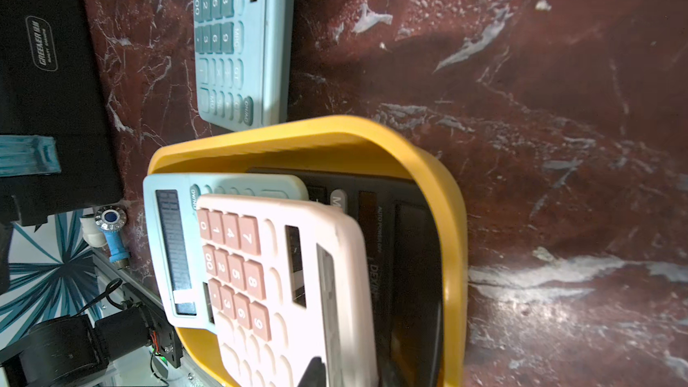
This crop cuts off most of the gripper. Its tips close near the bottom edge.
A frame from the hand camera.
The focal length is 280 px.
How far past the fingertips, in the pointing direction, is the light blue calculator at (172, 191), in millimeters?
126 mm

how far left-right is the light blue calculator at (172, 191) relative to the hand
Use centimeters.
13.2 cm left

